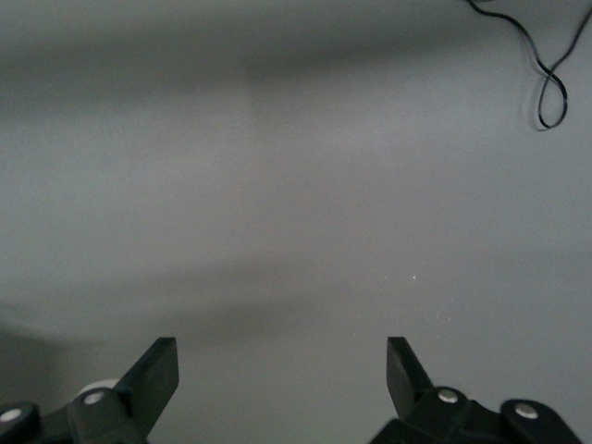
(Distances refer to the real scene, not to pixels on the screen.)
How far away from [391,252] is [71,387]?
56.5cm

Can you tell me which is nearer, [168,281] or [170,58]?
[170,58]

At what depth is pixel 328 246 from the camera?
0.530m

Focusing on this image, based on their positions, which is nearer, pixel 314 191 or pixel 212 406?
pixel 314 191

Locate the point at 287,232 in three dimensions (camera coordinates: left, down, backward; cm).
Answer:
(1.6, 1.4, -52.8)

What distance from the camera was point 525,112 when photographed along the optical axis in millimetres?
488

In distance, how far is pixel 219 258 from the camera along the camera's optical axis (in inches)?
21.19

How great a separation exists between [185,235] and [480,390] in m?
0.525

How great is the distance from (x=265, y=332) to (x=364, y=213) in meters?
0.240

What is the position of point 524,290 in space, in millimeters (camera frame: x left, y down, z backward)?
(-342, 102, -535)

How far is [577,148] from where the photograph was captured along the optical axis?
0.495m

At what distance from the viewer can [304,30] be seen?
47.7cm

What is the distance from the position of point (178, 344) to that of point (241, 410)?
152mm

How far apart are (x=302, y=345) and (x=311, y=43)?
44.1 cm

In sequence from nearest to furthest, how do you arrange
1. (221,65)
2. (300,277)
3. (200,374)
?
(221,65), (300,277), (200,374)

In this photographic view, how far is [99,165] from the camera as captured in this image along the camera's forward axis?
1.698 ft

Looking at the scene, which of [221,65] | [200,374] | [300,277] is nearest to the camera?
[221,65]

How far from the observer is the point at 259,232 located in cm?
52.9

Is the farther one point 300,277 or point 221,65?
point 300,277

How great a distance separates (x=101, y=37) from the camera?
0.486 m

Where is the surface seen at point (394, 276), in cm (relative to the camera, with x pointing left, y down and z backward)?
(-14.4, 7.9, -53.6)

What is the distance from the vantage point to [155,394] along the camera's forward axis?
131 mm

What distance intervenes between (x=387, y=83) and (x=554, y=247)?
343 millimetres
